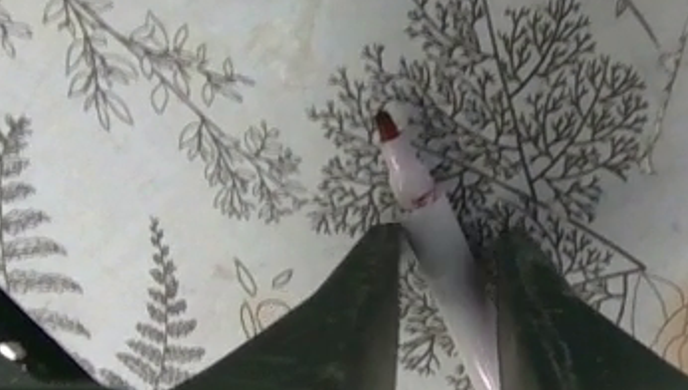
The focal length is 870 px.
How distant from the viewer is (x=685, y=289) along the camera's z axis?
0.488 feet

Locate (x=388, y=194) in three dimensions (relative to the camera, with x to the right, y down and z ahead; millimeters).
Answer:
(8, 0, 150)

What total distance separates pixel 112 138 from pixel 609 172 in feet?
0.279

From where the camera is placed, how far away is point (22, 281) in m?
0.169

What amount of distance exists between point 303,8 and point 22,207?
64 millimetres

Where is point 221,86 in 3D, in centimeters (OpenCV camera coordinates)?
(-2.0, -1.8, 14.6)

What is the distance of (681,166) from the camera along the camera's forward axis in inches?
5.48

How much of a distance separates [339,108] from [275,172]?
0.016 metres

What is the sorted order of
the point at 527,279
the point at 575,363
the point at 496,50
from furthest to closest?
1. the point at 496,50
2. the point at 527,279
3. the point at 575,363

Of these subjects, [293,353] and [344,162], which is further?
[344,162]

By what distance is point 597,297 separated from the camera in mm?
152

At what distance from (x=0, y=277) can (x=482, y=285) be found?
8.9 centimetres

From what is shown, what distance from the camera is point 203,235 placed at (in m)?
0.159

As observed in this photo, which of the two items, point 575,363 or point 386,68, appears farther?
point 386,68

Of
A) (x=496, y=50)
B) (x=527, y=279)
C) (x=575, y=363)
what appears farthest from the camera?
(x=496, y=50)

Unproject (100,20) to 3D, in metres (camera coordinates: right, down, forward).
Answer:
(-0.039, -0.029, 0.145)

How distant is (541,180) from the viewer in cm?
14.4

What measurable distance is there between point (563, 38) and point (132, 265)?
0.087 meters

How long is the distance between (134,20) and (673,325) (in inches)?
4.22

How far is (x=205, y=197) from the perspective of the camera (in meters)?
0.156

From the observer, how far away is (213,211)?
15.6 centimetres

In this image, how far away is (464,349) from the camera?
0.159 m
